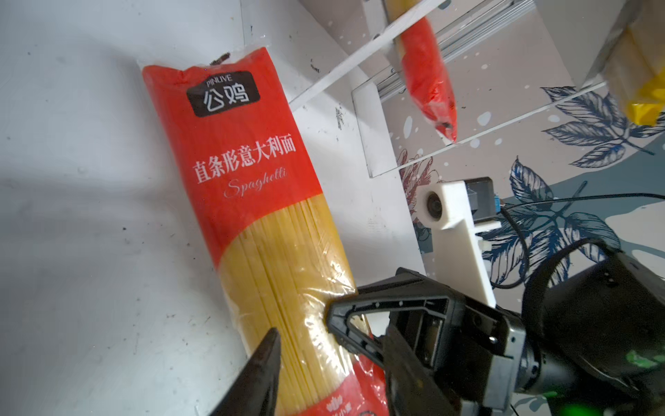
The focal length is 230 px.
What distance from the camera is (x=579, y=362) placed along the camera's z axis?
153mm

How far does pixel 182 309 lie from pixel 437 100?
0.226m

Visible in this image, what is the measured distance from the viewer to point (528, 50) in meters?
0.568

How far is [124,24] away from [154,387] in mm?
247

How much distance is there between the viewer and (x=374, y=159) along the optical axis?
53.9cm

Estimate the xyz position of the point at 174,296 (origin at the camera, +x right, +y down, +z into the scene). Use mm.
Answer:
(-108, 60, 161)

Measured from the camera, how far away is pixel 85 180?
142mm

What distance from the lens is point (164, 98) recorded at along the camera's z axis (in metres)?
0.145

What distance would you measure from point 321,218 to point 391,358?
91mm

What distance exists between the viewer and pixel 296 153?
159 millimetres

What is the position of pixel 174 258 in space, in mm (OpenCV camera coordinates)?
(-113, 37, 168)

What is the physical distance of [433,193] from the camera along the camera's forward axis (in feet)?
0.579

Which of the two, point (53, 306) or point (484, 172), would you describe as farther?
point (484, 172)

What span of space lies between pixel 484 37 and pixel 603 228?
0.505m

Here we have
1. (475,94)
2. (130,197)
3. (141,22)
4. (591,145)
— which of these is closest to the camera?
(130,197)

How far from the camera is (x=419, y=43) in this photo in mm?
179

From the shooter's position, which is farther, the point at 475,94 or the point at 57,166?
the point at 475,94
